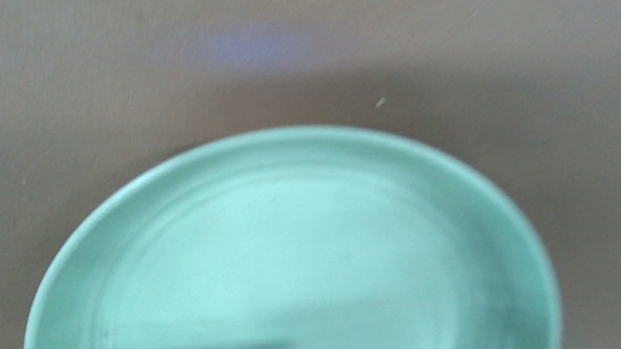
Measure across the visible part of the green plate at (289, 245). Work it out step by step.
Real size: about 17.8 cm
Opposite edges: (39, 286), (559, 303)
Size in the image = sqrt((559 - 39)^2 + (303 - 286)^2) = 520 px
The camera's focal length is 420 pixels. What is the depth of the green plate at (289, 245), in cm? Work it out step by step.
Depth = focal length * real size / size in the image = 420 * 17.8 / 520 = 14.4 cm
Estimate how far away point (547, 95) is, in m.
0.15
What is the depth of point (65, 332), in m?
0.15
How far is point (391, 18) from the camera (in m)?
0.14
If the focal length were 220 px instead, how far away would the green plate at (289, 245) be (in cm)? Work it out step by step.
Depth = focal length * real size / size in the image = 220 * 17.8 / 520 = 7.5 cm
